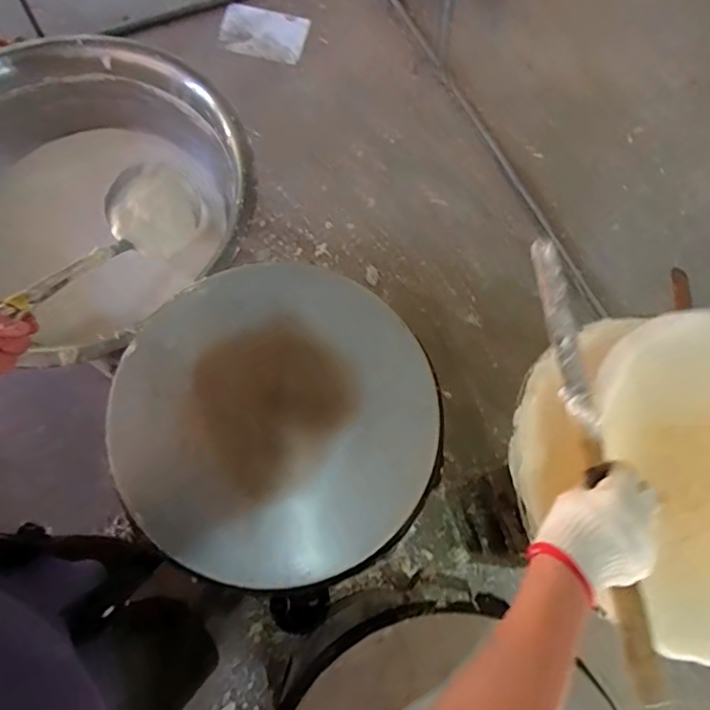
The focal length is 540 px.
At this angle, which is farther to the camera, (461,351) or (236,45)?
(236,45)

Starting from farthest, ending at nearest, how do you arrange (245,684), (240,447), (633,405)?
(245,684) → (240,447) → (633,405)

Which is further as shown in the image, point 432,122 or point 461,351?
point 432,122

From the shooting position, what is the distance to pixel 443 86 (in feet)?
6.243

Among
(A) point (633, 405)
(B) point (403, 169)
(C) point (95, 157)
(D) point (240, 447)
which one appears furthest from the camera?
(B) point (403, 169)

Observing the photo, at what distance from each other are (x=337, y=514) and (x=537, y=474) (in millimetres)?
243

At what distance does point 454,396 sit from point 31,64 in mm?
1218

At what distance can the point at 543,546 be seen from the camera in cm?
48.1

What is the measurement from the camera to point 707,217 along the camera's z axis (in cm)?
184.7

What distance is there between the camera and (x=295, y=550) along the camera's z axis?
24.64 inches

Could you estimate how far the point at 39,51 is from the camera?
906mm

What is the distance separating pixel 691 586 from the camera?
59.0cm

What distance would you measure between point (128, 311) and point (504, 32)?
5.991 feet

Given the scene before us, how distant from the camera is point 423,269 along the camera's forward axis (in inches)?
67.08

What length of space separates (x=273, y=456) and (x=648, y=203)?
1.757 metres

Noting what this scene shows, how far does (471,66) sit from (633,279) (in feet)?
3.028

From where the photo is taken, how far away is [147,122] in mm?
1010

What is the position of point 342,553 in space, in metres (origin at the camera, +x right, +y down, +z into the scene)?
(-0.015, 0.229, 0.623)

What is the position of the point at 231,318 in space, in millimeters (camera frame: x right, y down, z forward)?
(-158, -47, 687)

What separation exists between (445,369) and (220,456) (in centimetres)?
103.5

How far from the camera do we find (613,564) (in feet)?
1.530

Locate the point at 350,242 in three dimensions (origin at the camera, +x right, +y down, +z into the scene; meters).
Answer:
(-0.014, -0.358, 1.718)

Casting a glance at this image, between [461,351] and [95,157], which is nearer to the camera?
[95,157]
